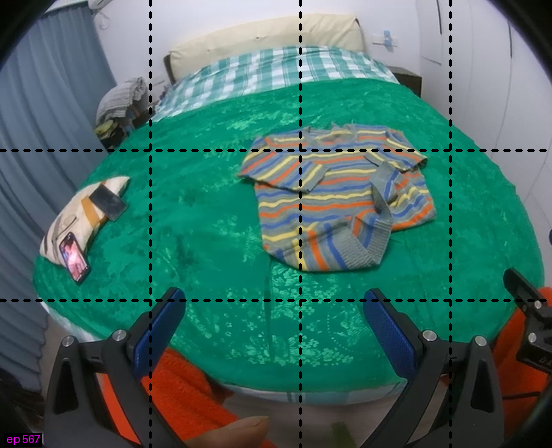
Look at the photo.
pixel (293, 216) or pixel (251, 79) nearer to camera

Pixel (293, 216).

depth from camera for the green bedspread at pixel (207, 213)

41.9cm.

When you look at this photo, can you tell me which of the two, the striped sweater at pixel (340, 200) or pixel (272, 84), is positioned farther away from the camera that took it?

Pixel (272, 84).

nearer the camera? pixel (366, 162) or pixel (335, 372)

Pixel (335, 372).

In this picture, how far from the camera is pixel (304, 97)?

77.6cm.

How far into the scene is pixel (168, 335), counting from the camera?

8.3cm.

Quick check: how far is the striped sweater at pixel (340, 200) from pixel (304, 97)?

64.9cm.

